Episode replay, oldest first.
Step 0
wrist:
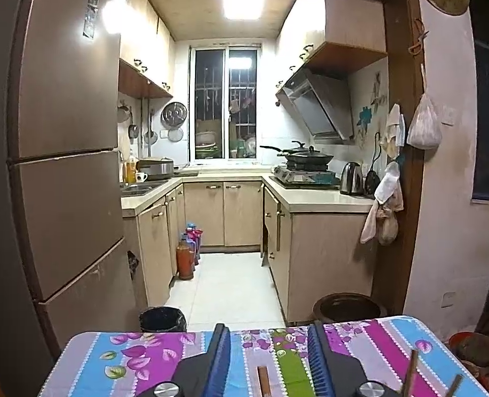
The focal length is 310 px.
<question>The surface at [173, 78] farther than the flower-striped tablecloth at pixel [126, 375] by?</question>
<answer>Something like 2.77 m.</answer>
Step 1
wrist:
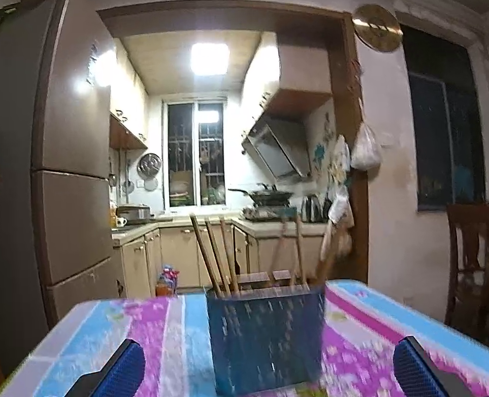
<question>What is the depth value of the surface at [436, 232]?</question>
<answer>It's roughly 1.70 m from the lens.</answer>
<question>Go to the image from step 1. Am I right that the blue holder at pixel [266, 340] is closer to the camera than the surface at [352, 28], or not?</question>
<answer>Yes.</answer>
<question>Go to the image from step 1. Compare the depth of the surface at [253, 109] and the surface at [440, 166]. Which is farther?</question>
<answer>The surface at [253, 109], it's more distant.</answer>
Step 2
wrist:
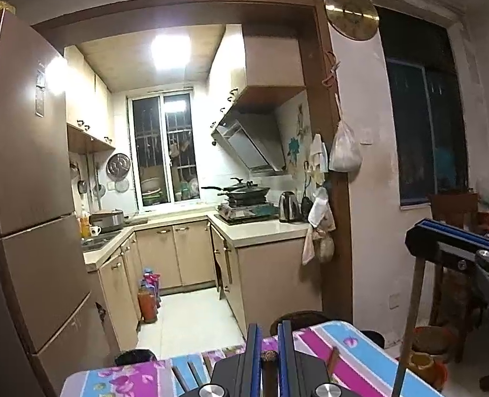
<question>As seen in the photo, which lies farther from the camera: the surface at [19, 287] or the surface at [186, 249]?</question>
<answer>That's the surface at [186, 249].</answer>
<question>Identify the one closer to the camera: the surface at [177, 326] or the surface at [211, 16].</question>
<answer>That's the surface at [211, 16].</answer>
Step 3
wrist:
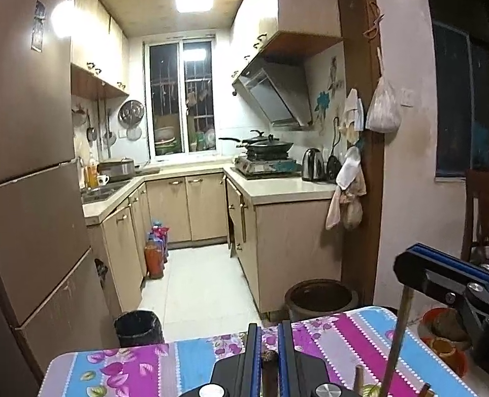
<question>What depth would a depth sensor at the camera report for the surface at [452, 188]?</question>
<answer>The depth is 1.49 m.</answer>
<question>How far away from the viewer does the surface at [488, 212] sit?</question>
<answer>Roughly 1.50 m.</answer>
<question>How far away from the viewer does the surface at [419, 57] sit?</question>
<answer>About 1.30 m.</answer>
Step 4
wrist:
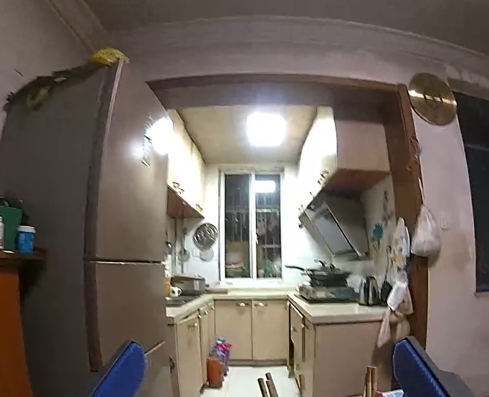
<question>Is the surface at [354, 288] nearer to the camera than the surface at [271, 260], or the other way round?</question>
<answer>Looks like the surface at [354, 288].</answer>
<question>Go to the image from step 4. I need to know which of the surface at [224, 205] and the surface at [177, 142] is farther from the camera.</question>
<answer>The surface at [224, 205] is deeper.</answer>
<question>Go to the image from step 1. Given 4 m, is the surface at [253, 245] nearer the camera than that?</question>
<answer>Yes.</answer>
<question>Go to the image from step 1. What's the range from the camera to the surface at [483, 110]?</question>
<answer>It's 1.86 m away.</answer>
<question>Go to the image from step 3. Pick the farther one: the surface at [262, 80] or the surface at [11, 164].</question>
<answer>That would be the surface at [262, 80].</answer>
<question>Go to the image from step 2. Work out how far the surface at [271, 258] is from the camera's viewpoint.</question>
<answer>It's about 1.79 m away.</answer>
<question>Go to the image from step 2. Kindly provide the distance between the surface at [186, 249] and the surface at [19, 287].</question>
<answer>Looks like 2.47 m.</answer>
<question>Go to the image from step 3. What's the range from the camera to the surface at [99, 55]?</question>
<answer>Somewhere near 1.98 m.</answer>
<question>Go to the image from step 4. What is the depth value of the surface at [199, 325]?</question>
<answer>2.31 m.</answer>
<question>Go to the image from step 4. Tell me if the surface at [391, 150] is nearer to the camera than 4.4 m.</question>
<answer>Yes.</answer>
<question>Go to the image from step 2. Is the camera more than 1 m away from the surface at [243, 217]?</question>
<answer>Yes.</answer>
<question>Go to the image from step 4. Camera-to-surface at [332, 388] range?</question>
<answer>About 1.55 m.</answer>
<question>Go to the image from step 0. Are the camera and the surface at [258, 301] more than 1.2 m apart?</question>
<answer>Yes.</answer>
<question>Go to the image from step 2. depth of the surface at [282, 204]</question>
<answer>I'd say 2.13 m.</answer>
